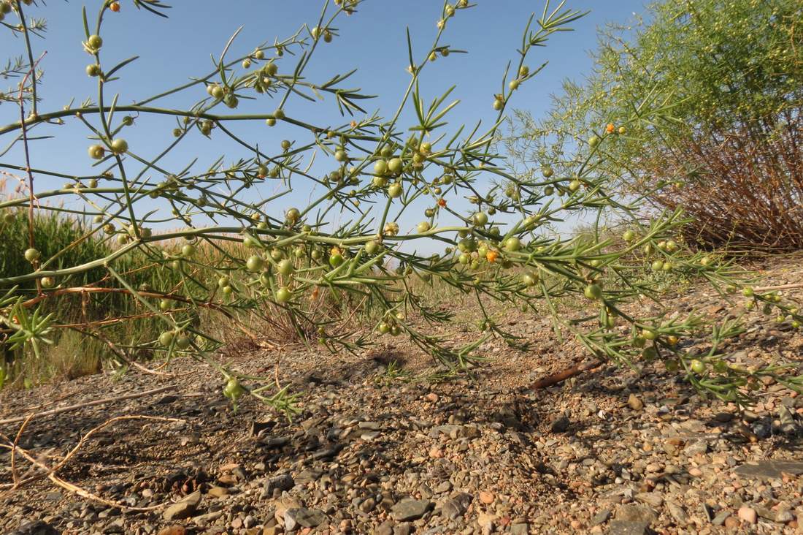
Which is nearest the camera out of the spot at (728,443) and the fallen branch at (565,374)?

the spot at (728,443)

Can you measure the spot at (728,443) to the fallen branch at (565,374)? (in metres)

0.189 m

